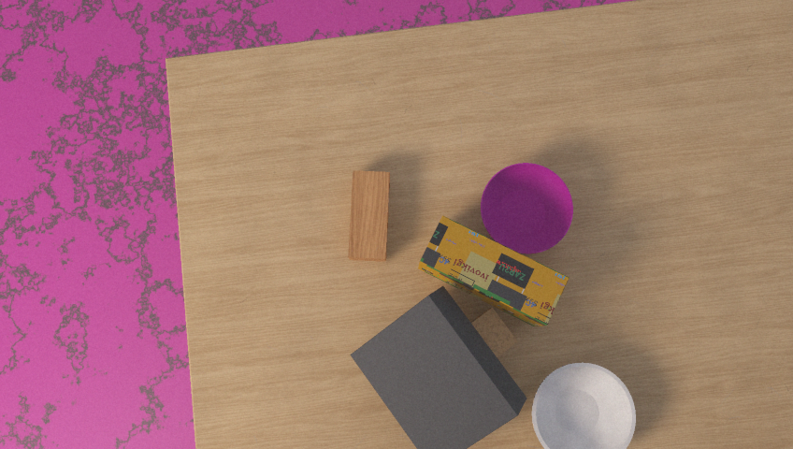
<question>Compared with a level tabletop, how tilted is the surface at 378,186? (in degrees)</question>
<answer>about 0°</answer>
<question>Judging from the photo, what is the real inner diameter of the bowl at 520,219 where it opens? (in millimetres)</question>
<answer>about 94 millimeters</answer>
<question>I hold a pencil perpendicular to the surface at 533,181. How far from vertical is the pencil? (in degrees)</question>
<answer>about 49°</answer>
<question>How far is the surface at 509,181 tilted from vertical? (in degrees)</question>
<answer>about 39°</answer>
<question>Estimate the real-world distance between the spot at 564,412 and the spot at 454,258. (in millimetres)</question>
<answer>about 206 millimeters</answer>
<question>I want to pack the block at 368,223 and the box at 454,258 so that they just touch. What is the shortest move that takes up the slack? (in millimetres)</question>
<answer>about 35 millimeters</answer>
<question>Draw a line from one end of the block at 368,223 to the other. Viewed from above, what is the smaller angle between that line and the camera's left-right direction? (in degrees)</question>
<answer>about 87°</answer>
